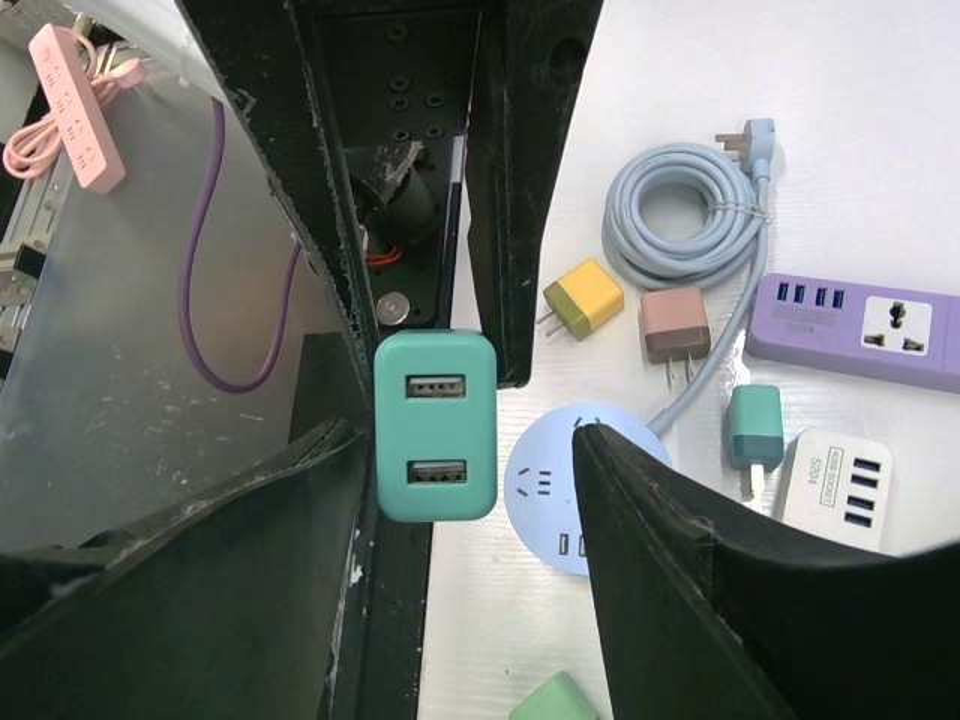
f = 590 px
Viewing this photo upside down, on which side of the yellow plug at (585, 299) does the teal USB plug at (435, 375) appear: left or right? right
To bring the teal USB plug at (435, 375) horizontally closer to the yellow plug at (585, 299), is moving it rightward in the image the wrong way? no
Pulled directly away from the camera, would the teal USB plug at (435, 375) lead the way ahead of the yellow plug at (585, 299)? no
